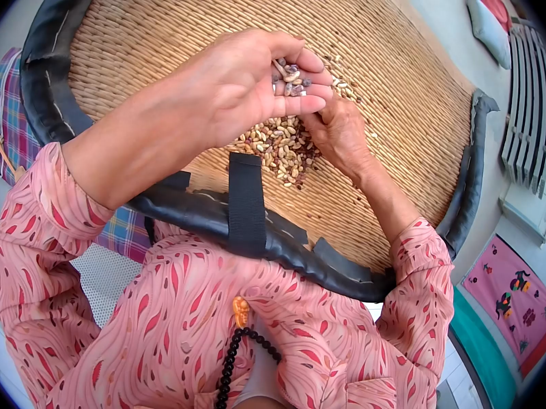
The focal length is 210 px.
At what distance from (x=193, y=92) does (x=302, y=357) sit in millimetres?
166

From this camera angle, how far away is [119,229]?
1.392 feet

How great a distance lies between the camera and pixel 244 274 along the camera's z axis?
18.3cm

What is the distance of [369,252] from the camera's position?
32.9 cm

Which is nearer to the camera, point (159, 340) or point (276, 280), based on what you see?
point (159, 340)

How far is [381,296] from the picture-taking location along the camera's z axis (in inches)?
9.60

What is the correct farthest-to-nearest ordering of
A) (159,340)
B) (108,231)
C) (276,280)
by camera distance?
(108,231)
(276,280)
(159,340)

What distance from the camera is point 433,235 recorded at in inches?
7.83

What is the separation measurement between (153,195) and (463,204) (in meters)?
0.47

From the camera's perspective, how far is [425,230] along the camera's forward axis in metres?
0.20

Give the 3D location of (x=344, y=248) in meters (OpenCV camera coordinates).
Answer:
(0.120, 0.074, 0.334)

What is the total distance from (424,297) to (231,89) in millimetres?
281

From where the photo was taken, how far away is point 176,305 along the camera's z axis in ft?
0.43

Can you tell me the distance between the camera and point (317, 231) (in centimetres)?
33.1

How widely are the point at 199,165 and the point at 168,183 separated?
9.8cm

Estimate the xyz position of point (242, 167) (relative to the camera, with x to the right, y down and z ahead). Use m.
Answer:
(-0.028, -0.034, 0.192)

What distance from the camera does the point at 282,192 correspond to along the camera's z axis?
0.32 metres

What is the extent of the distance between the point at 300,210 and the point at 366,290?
15.9cm

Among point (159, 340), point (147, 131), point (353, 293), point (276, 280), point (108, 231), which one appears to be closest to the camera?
point (147, 131)

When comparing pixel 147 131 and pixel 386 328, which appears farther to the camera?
pixel 386 328

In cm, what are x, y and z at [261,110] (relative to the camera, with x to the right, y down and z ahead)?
(-0.8, -6.9, 14.5)

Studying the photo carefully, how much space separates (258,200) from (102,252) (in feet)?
1.84
